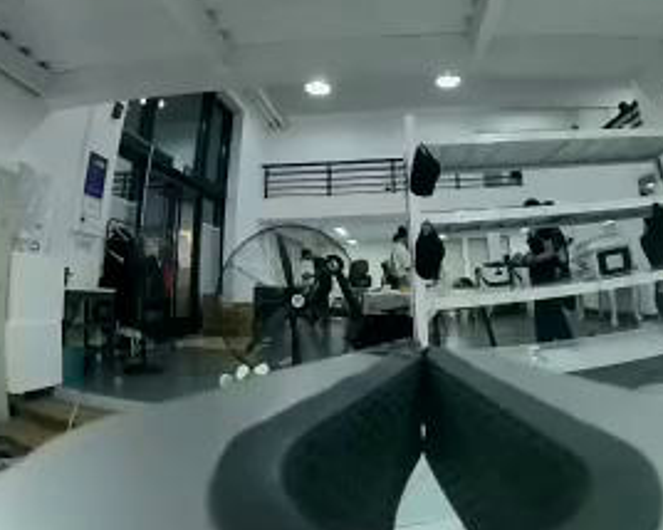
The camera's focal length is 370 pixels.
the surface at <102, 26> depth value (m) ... 2.278
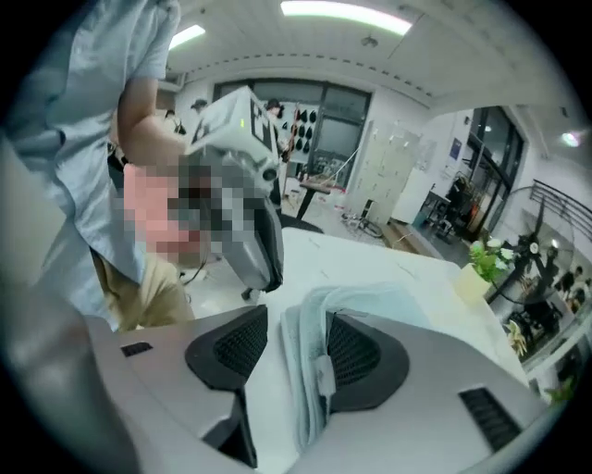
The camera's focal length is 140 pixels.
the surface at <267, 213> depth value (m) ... 0.157
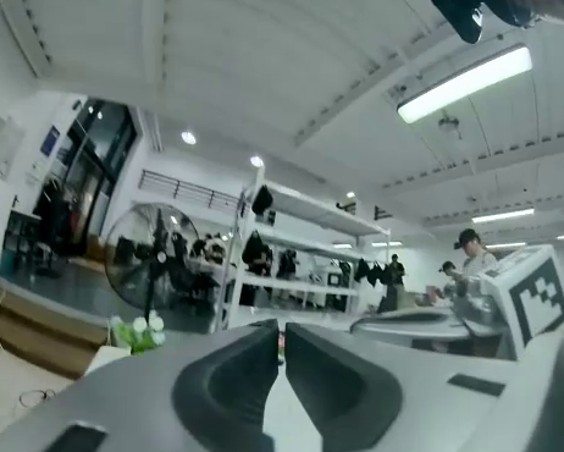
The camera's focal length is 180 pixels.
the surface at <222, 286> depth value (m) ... 1.842
